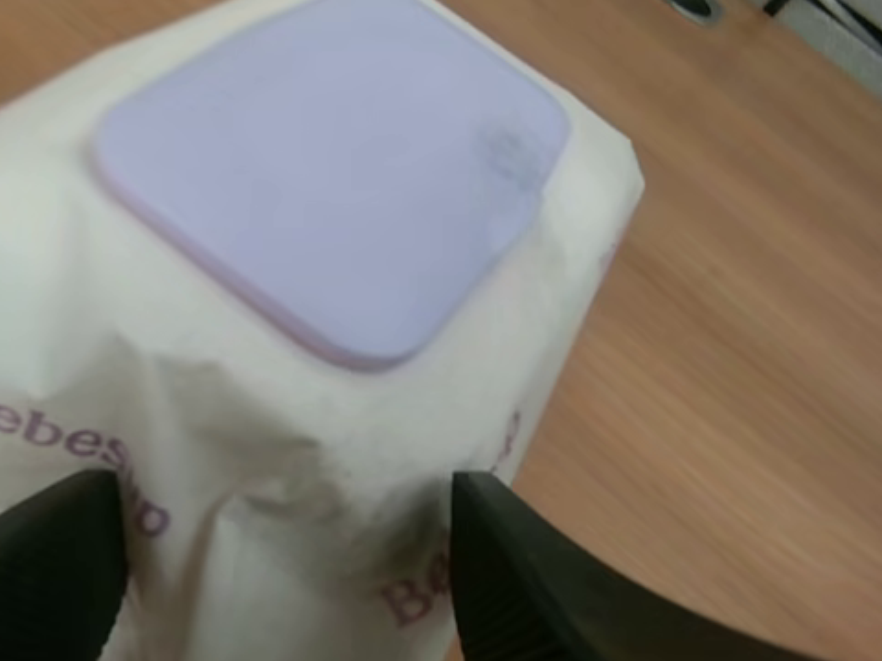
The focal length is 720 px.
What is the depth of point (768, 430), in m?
0.267
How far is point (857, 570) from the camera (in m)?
0.244
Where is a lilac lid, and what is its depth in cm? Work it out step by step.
Position in the image: (348, 158)
Edge pixels: (213, 48), (487, 271)
Span in pixels = sqrt((487 - 213)^2 + (271 - 48)^2) = 353 px
Actual span ≈ 6.7 cm
Distance = focal length * actual span / span in pixels = 720 * 6.7 / 353 = 13.7 cm
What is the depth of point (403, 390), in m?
0.114
